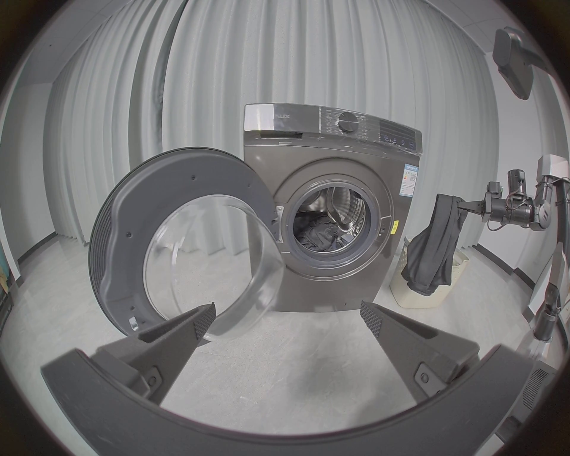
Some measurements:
the spot at pixel (316, 129) observed depth: 38 centimeters
the spot at pixel (231, 354) distance from viewpoint: 49 centimeters
distance camera to the spot at pixel (379, 121): 37 centimeters
